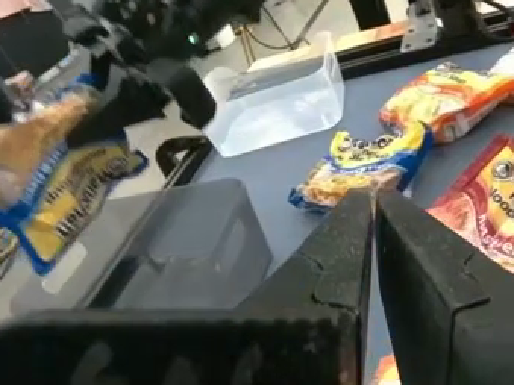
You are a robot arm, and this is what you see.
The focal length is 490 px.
One person says the blue-yellow Soy Sauce noodle packet at (375, 164) is left of the orange-red Maruchan packet at (507, 209) in the camera view; another says right. Which word did the mistaken person use: left or right? -> right
Measuring the orange-red Maruchan packet at (507, 209)'s sideways offset from the gripper along the camera's right-to-left axis, is it negative or positive? -> negative
If you ran np.flipud on the photo, which side would the blue-yellow Soy Sauce noodle packet at (375, 164) appear on, right or left? -> right
